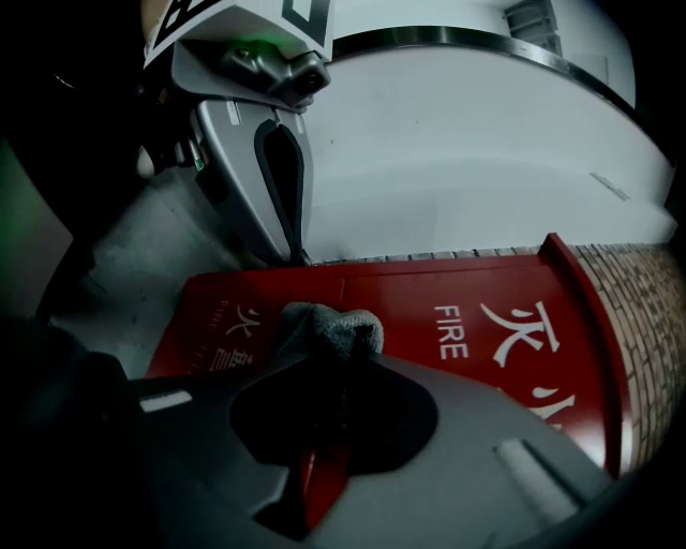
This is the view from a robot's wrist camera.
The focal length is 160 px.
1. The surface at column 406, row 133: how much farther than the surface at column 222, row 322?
about 154 millimetres
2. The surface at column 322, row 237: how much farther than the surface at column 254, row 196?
about 356 millimetres
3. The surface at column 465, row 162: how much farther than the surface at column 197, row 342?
about 148 millimetres
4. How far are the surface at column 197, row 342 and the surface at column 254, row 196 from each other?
about 203 millimetres
